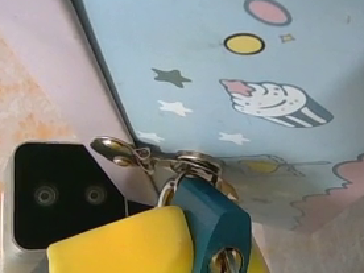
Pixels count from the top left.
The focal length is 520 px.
Could you check if the key at (235,268) is closer to the camera than 2 inches? Return a boolean.
=> false
Straight-line distance, the small teal padlock at (210,228) to point (362,15) in inches?
=> 2.4 inches
Estimate the real-world distance between point (244,40) and the key at (235,268). (in inches)
=> Estimated: 2.3 inches.
Assess if the small teal padlock at (210,228) is at a larger distance from the camera than point (244,40). Return a boolean.
=> true
Which one's nearer, point (294,162) or point (270,252)?
=> Point (294,162) is closer.
